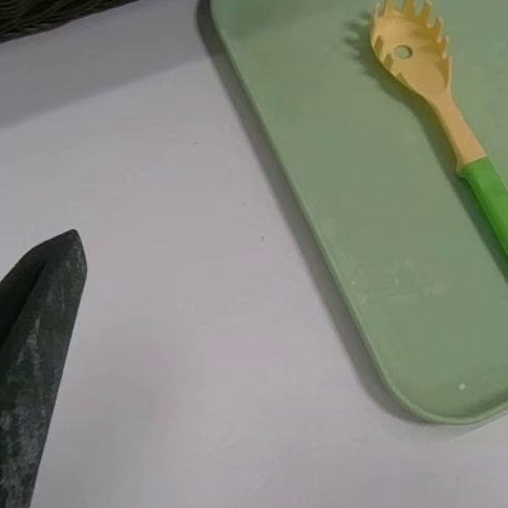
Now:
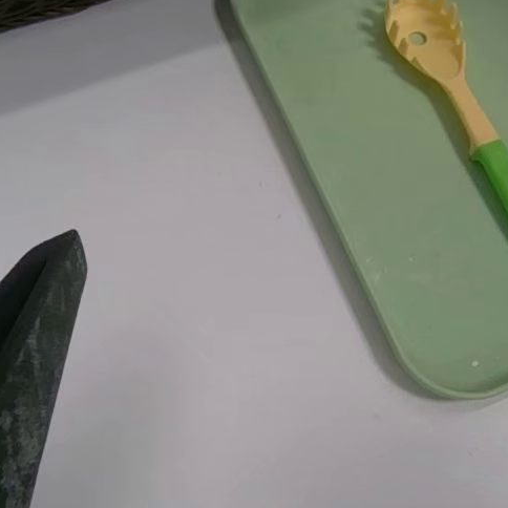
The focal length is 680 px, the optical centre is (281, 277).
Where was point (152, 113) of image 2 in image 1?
[134, 132]
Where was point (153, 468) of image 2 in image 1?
[137, 497]
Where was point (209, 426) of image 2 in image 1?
[193, 453]
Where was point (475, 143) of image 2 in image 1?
[462, 160]
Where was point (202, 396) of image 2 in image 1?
[185, 422]
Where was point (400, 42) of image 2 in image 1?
[385, 56]
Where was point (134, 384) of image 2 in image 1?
[117, 411]
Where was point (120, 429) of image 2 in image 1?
[103, 458]
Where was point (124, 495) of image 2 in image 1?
out of view
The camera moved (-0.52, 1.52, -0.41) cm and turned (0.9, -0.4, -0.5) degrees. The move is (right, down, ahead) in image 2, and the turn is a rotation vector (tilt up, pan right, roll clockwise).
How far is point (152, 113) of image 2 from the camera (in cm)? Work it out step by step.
In image 1: (134, 132)
Lens distortion: small
With the camera's turn undone = (134, 132) rotated by (-0.9, 0.4, 0.5) degrees = (141, 142)
Parallax in y = 142 - 113 = 29 px
Pixels from centre = 142 - 277 = -135 px
Depth = (focal length * move down - pixels from centre * move ahead) / parallax = (680 * 1.52 - (-135) * (-0.41)) / 29 = (1033.6 - 55.35) / 29 = 978.25 / 29 = 33.7 cm
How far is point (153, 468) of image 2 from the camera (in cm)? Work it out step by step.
In image 1: (137, 497)
Lens distortion: small
With the camera's turn undone = (137, 497) rotated by (-0.9, 0.4, 0.5) degrees = (139, 507)
Parallax in y = 507 - 468 = 39 px
Pixels from centre = 507 - 277 = 230 px
Depth = (focal length * move down - pixels from centre * move ahead) / parallax = (680 * 1.52 - 230 * (-0.41)) / 39 = (1033.6 - (-94.3)) / 39 = 1127.9 / 39 = 28.9 cm
